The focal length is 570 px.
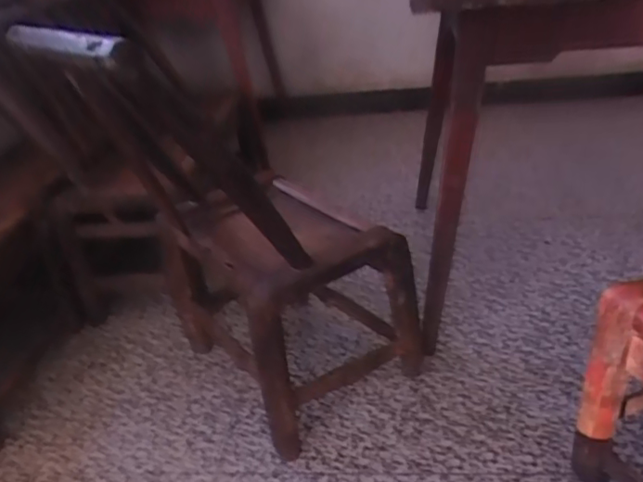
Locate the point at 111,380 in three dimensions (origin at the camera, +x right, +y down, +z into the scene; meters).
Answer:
(-0.402, 0.267, 1.095)

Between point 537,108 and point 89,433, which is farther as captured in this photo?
point 537,108

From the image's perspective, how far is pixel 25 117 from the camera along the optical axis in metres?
1.100

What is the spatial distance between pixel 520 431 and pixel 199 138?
652 millimetres

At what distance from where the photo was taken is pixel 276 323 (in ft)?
2.561

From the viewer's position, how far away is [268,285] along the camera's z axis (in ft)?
2.564

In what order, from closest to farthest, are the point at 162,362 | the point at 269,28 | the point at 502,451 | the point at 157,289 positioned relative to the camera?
the point at 502,451 → the point at 162,362 → the point at 157,289 → the point at 269,28

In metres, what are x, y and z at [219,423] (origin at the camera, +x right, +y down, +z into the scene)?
(-0.173, 0.309, 0.969)

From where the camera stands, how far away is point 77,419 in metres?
1.015

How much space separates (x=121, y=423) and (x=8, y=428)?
0.209m

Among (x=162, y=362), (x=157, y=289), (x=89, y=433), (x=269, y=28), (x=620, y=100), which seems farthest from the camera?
(x=269, y=28)

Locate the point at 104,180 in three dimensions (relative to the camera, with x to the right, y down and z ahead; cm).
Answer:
(-42.0, -11.8, 110.8)

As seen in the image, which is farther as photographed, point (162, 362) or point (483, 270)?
point (483, 270)

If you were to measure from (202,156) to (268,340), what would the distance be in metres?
0.271

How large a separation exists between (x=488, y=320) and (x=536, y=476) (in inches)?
14.69

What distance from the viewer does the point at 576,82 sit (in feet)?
6.895

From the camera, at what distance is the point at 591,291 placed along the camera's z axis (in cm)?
120.3

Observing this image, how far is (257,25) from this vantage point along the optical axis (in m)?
2.644

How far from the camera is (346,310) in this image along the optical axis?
112.8 centimetres

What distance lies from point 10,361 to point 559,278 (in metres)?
1.207

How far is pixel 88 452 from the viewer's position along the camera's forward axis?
943 millimetres

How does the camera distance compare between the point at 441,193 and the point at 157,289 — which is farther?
the point at 157,289

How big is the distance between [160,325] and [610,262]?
1.002 m
